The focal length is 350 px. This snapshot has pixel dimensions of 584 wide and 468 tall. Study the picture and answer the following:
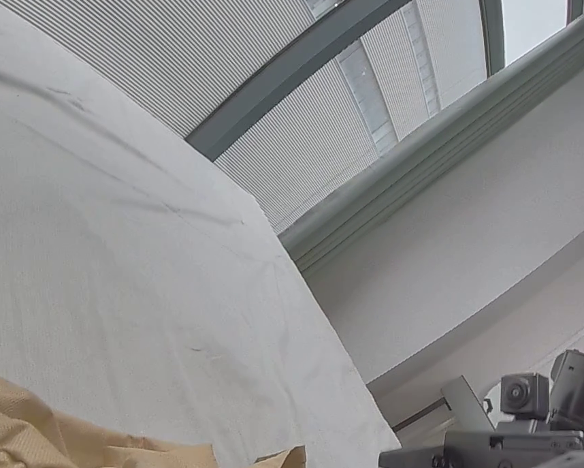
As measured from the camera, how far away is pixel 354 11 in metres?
1.376

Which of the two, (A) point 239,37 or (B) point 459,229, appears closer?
(A) point 239,37

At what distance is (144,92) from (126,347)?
1.196 meters

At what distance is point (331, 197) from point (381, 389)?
130.9 centimetres

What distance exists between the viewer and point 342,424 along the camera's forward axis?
0.634 meters

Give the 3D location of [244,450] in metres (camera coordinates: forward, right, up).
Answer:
(0.328, -0.046, -0.230)

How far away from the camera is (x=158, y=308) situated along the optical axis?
0.380 metres

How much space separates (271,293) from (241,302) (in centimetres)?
21.2

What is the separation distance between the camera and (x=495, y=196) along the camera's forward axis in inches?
79.43

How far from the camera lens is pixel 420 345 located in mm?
1880

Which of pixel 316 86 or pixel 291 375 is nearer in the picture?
pixel 291 375

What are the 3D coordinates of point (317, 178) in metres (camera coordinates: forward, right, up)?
(1.862, 0.132, 0.287)

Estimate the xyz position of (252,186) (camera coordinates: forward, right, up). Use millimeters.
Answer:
(1696, -184, 228)

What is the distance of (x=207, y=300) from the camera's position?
504mm

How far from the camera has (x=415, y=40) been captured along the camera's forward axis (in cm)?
157.1

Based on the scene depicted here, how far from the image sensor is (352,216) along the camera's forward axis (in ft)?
6.639

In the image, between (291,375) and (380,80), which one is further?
(380,80)

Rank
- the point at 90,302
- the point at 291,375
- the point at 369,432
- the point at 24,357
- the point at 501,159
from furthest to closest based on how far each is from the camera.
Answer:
the point at 501,159 > the point at 369,432 > the point at 291,375 > the point at 90,302 > the point at 24,357

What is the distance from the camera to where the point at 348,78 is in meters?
1.548

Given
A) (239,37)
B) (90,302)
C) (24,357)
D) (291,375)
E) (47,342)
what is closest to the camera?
(24,357)

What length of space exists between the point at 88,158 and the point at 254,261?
490 millimetres

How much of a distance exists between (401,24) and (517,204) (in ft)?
3.855

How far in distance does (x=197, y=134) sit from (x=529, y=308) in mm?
2451
